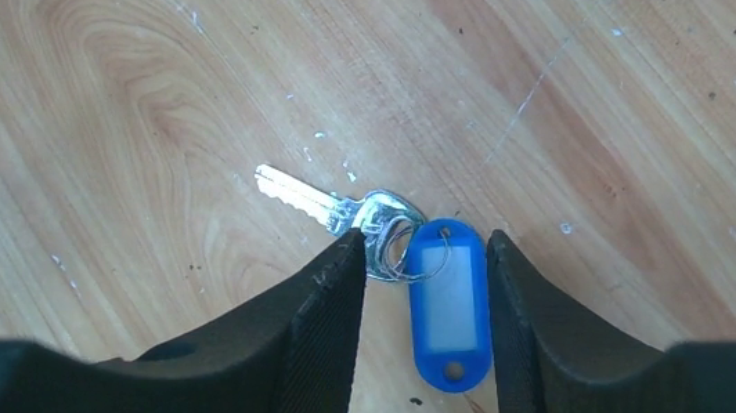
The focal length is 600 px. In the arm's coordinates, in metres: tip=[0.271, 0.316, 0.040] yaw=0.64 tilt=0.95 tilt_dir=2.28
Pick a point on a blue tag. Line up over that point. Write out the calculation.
Blue tag: pixel (447, 253)
Going straight down, the gripper lands at: (433, 241)
Offset right in the picture ≈ 0.003 m
Offset up in the picture ≈ -0.004 m
Picture right, in the arm's axes = (cos(yaw), sin(yaw)) = (cos(0.64), sin(0.64)) = (0.802, 0.597)
Picture up, in the arm's axes = (-sin(yaw), cos(yaw)) = (-0.597, 0.802)
Move = offset right · picture right + offset up · picture up = 0.003 · (0.802, 0.597) + (-0.004) · (-0.597, 0.802) = (0.005, -0.001) m
Goal = tip + move = (0.271, 0.316) + (0.005, -0.001) = (0.276, 0.315) m
Length of the move = √(0.005² + (-0.001)²) = 0.005 m
Already lined up (within 0.02 m)? 0.005 < 0.02, so yes
